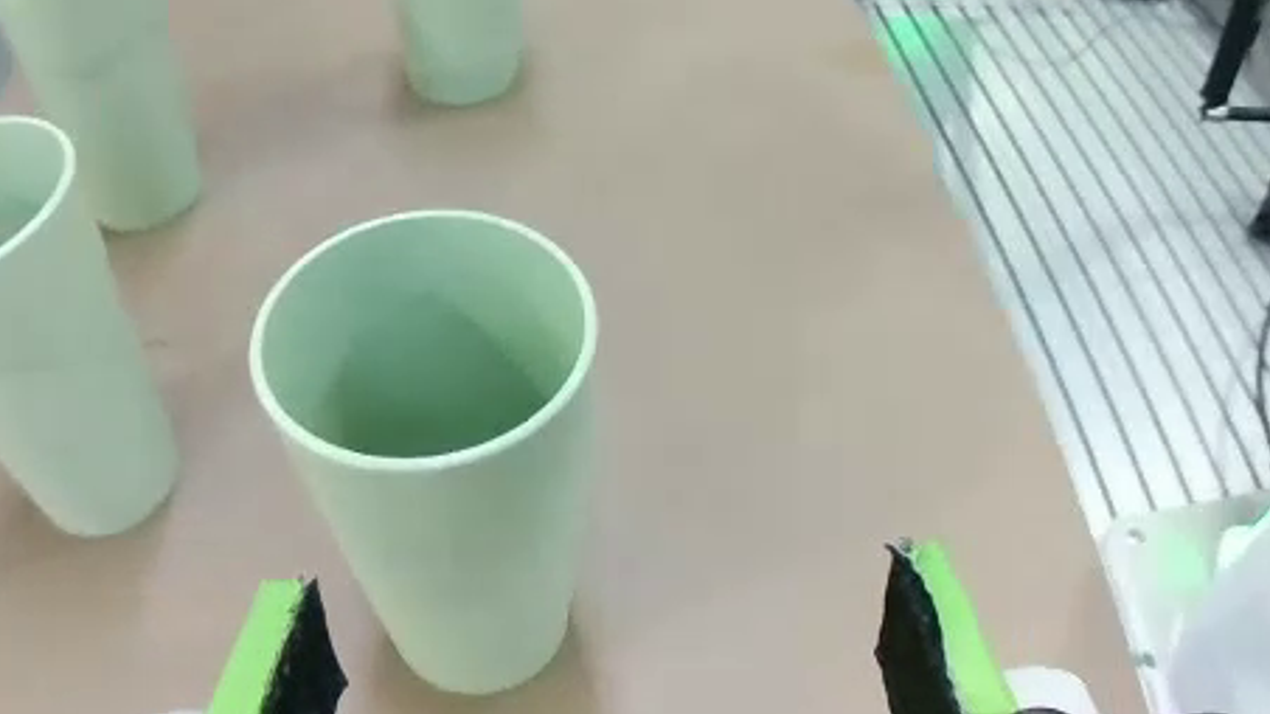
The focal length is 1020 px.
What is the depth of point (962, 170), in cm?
75.0
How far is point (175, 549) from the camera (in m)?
0.39
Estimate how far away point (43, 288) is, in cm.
30.1
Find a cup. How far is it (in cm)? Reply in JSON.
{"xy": [425, 347], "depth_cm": 31.0}
